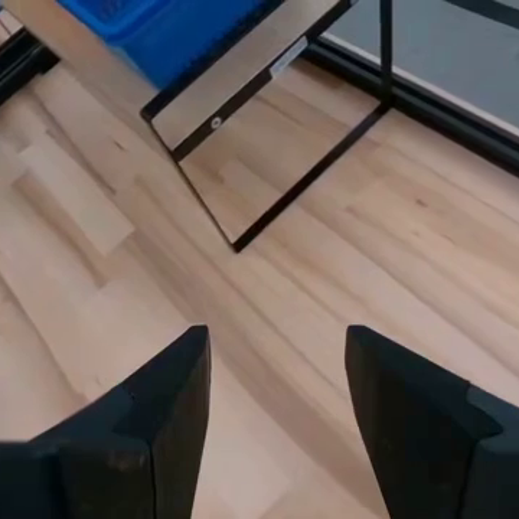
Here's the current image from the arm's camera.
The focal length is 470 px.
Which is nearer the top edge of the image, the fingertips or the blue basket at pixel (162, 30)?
The blue basket at pixel (162, 30).

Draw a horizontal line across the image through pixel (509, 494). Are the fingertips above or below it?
Above.

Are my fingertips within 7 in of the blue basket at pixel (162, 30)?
No.

